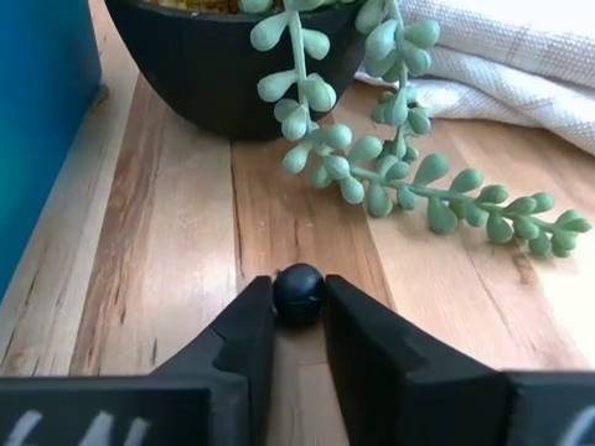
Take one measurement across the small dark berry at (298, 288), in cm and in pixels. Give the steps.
True span ≈ 1.7 cm
Edge pixels: (298, 263), (298, 327)
Span in the image = 327 − 263 = 64 px
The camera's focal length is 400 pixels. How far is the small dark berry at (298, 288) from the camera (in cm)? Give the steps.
Depth = focal length × true span / span in the image = 400 × 1.7 / 64 = 10.6 cm
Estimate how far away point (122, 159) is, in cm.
15.7
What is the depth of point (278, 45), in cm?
11.2
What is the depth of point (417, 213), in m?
0.134
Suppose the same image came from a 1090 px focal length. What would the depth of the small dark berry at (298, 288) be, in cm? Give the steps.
Depth = focal length × true span / span in the image = 1090 × 1.7 / 64 = 29.0 cm
